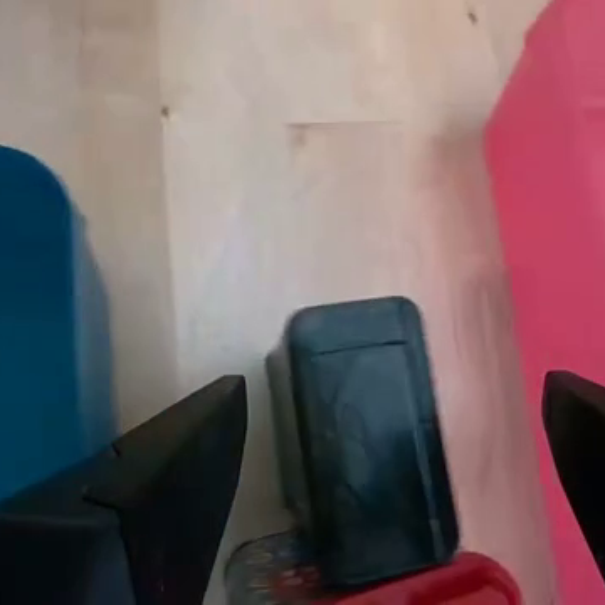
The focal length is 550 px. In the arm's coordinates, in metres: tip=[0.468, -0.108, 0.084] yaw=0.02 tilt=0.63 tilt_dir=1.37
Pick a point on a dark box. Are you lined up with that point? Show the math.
Dark box: at (363, 427)
Going straight down, the gripper lands at: (384, 401)
Offset right in the image ≈ -0.005 m
Offset up in the image ≈ -0.006 m
Image right, in the arm's axes = (cos(yaw), sin(yaw)) = (cos(0.02), sin(0.02)) = (1.000, 0.020)
Image up, in the arm's axes = (-sin(yaw), cos(yaw)) = (-0.020, 1.000)
Move = offset right × image right + offset up × image up = -0.005 × (1.000, 0.020) + (-0.006) × (-0.020, 1.000) = (-0.005, -0.006) m
Target = tip + move = (0.468, -0.108) + (-0.005, -0.006) = (0.463, -0.114) m
Distance to move = √((-0.005)² + (-0.006)²) = 0.008 m
Lined up (within 0.02 m)? 0.008 < 0.02, so yes
